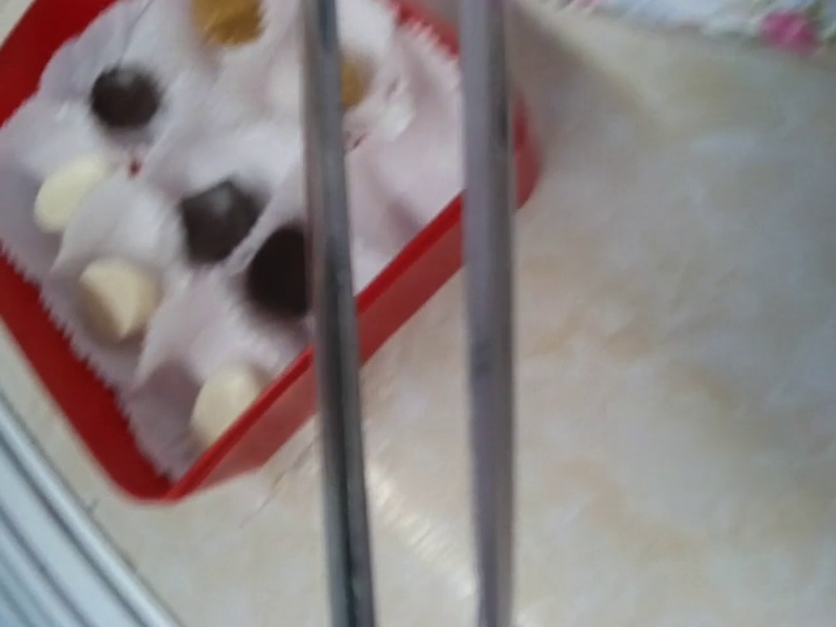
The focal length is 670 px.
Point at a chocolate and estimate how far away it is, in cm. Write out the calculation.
Position in the image: (218, 216)
Endpoints: (186, 236), (261, 203)
Size in pixels = √((261 − 186)² + (236 − 203)²) = 82 px
Actual size ≈ 3.1 cm
Depth = focal length × actual size ÷ size in pixels = 670 × 3.1 ÷ 82 = 25.3 cm
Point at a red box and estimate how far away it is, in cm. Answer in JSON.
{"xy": [427, 261], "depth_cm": 19.7}
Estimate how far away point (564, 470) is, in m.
0.227
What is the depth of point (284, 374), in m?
0.195
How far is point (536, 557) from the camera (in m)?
0.229
